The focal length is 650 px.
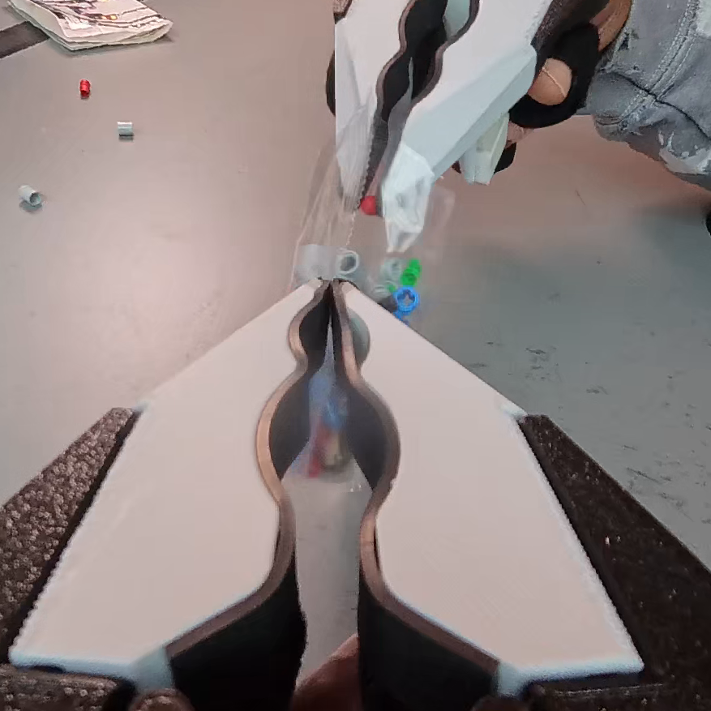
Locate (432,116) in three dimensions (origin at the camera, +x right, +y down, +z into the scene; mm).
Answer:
(21, -67, 183)

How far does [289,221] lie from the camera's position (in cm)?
33.4

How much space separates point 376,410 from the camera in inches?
3.93

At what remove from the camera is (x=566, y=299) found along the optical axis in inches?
12.58

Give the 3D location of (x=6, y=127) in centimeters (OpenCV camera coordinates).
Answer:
(-19.5, -12.7, 35.8)

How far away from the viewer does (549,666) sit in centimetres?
6.4

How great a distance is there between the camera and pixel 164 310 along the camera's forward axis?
274mm

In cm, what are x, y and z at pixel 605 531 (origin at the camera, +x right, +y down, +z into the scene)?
(3.0, 2.1, 7.9)

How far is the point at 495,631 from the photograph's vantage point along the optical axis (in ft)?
0.221

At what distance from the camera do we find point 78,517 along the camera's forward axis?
3.08 inches

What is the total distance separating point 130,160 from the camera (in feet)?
1.154

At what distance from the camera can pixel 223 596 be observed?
7.0 centimetres
